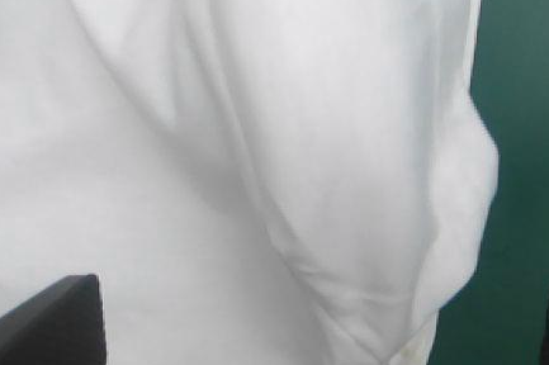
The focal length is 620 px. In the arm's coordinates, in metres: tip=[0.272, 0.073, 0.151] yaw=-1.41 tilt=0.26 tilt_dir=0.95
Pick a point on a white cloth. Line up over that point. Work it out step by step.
White cloth: at (190, 91)
Going straight down, the gripper lands at: (346, 270)
Gap right in the picture ≈ -0.043 m
Gap up in the picture ≈ 0.040 m
Picture right, in the arm's axes = (cos(yaw), sin(yaw)) = (cos(-1.41), sin(-1.41)) = (0.160, -0.987)
Picture up, in the arm's axes = (-sin(yaw), cos(yaw)) = (0.987, 0.160)
Move = gap right × picture right + gap up × picture up = -0.043 × (0.160, -0.987) + 0.040 × (0.987, 0.160) = (0.033, 0.049) m
New position = tip + move = (0.272, 0.073) + (0.033, 0.049) = (0.305, 0.122) m
Length of the move = √(0.033² + 0.049²) = 0.059 m
Lined up before moving (within 0.02 m)? 0.059 ≥ 0.02, so no
